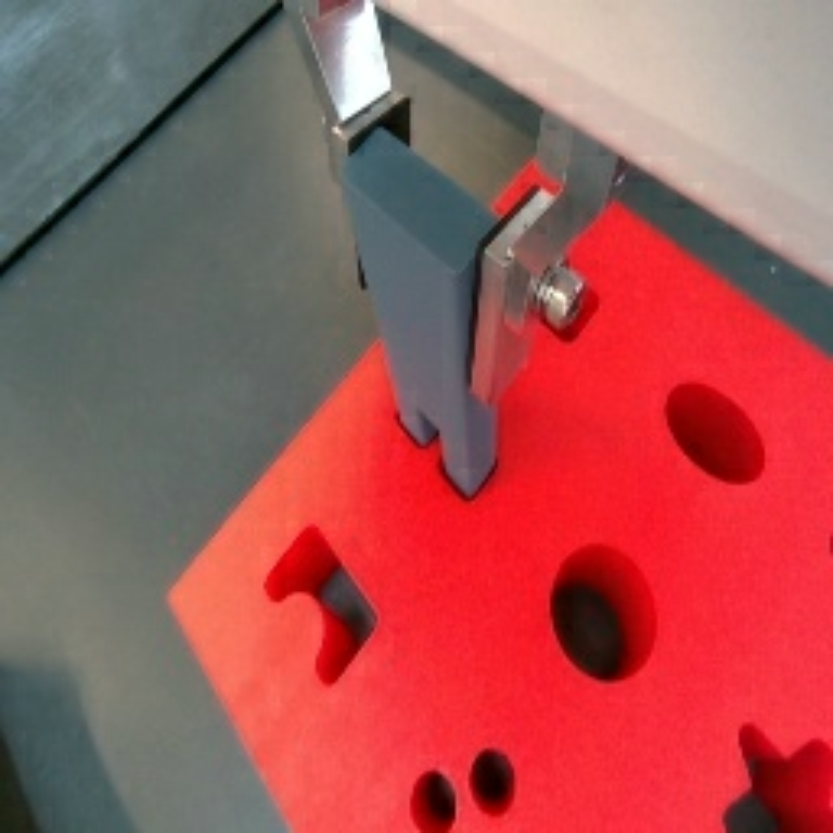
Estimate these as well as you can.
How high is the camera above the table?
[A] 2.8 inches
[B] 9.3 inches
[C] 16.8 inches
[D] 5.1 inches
B

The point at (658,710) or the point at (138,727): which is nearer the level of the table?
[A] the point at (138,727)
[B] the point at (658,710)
A

